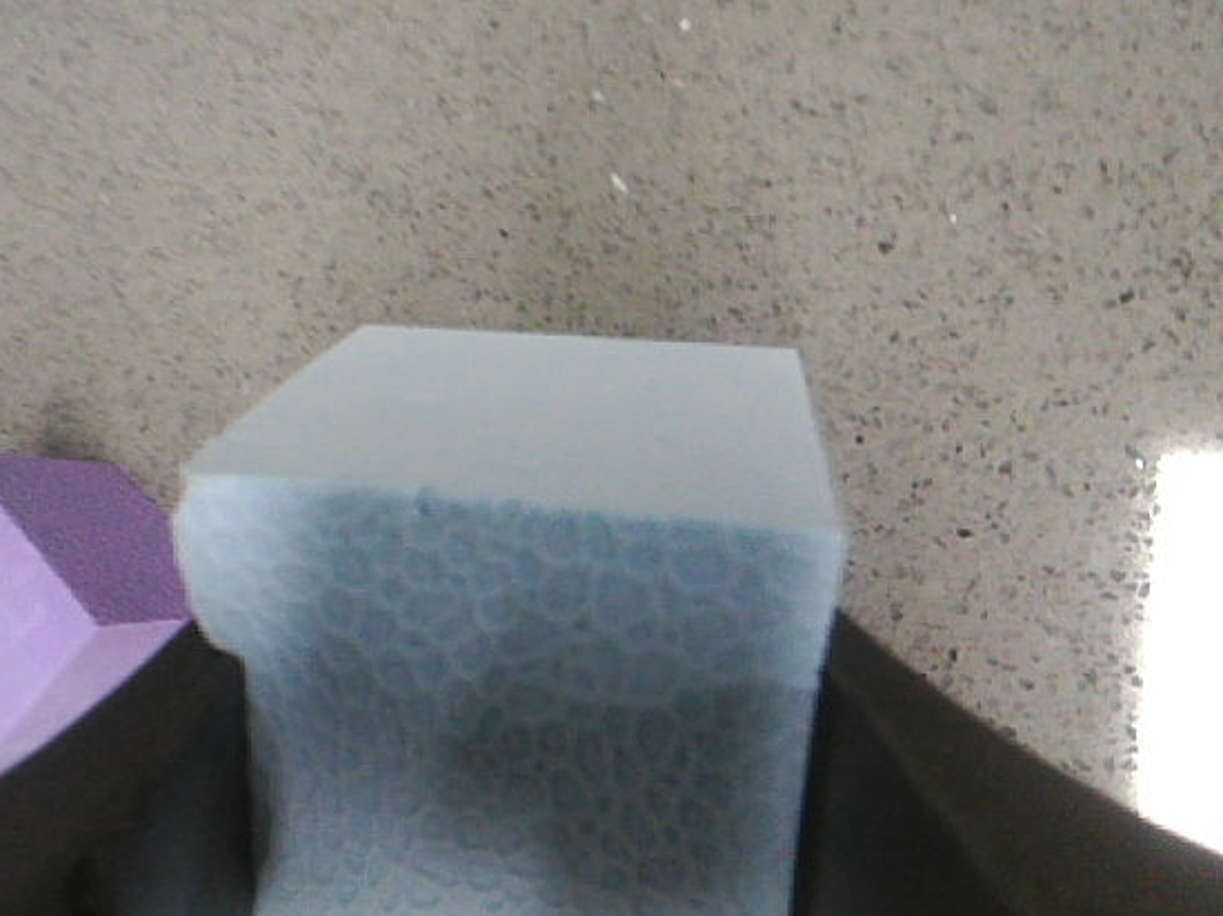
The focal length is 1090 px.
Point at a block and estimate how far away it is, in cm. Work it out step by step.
Pixel: (519, 572)
Endpoints: (245, 660), (819, 660)
Apparent size = 819 - 245 = 574 px
True size ≈ 4.9 cm
Depth = focal length * true size / apparent size = 1090 * 4.9 / 574 = 9.3 cm
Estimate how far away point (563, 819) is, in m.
0.096
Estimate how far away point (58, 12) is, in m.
0.340
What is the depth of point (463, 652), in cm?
9.3
